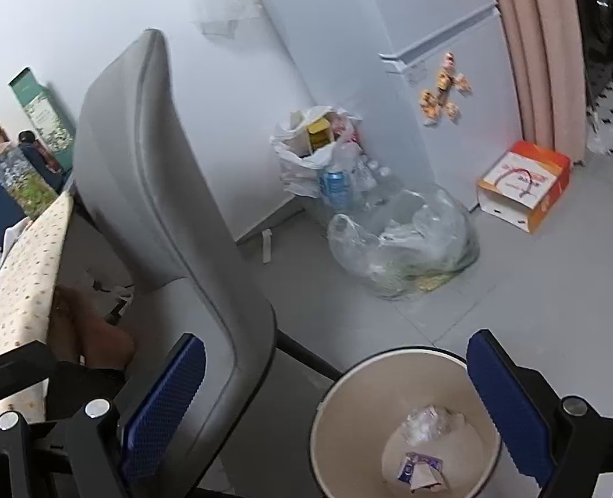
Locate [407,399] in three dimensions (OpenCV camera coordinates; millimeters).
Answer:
(161, 247, 531)

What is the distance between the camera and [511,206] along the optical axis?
2.968ft

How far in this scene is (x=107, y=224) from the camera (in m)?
0.693

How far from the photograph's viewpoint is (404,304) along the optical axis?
3.150ft

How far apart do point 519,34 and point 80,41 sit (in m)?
1.290

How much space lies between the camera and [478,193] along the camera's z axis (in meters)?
1.000

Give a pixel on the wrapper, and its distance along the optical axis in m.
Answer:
(419,470), 0.490 m

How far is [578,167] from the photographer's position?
3.053ft

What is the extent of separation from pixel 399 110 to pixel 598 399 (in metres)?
0.835

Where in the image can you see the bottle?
[431, 421]

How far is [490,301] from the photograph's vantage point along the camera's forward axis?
2.734 feet

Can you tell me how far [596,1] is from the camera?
31.72 inches

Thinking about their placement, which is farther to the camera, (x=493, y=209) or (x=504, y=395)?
(x=493, y=209)

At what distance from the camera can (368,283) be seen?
963 mm

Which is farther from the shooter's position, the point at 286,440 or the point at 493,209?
the point at 493,209

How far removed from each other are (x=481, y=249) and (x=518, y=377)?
0.976 meters

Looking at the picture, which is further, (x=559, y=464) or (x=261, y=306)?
(x=261, y=306)

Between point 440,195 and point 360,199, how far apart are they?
0.286 metres

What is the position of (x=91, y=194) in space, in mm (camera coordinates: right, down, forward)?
(-460, -111, 657)
